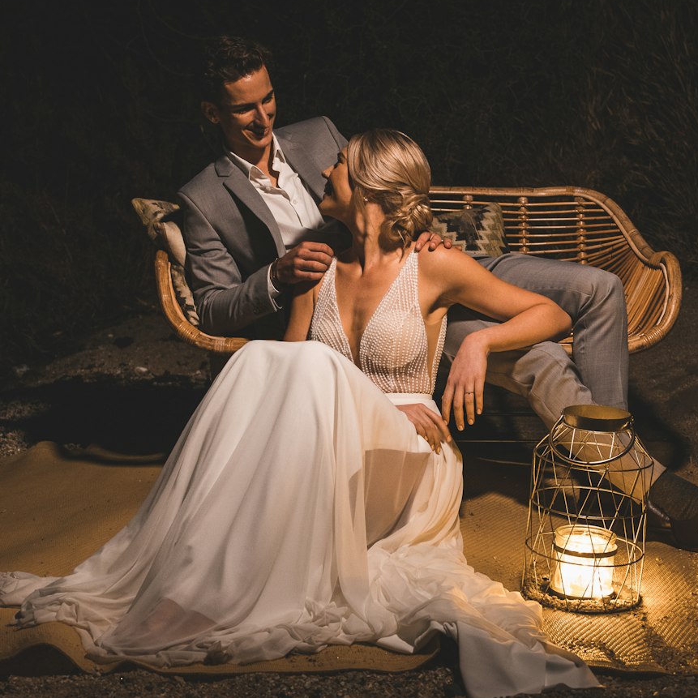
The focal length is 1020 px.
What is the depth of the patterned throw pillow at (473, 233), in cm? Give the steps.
Opposite edges: (434, 229), (504, 229)
Real size ≈ 26.7 cm
Apparent size = 504 - 434 = 70 px
Distance from the camera = focal length · real size / apparent size = 1020 · 26.7 / 70 = 389.1 cm
